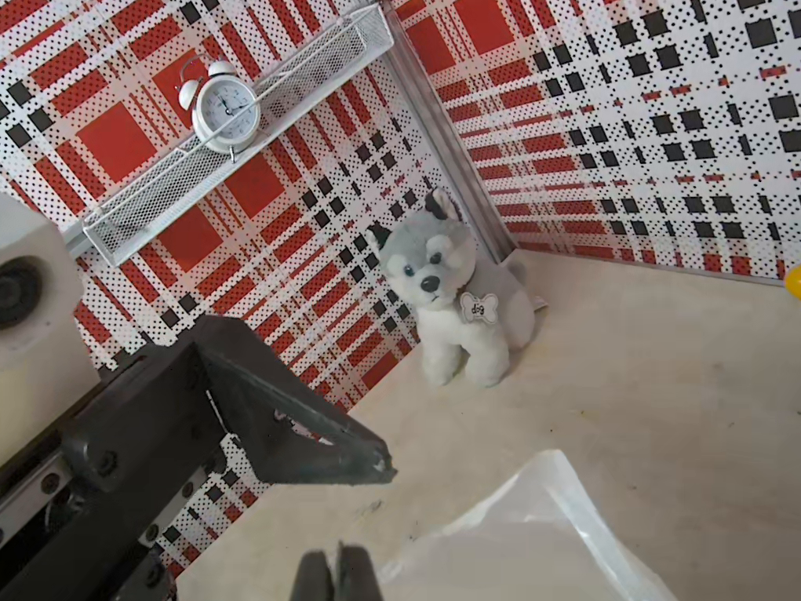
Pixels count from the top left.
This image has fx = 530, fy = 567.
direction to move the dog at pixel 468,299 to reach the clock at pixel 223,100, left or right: left
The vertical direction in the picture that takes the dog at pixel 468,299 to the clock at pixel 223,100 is up.
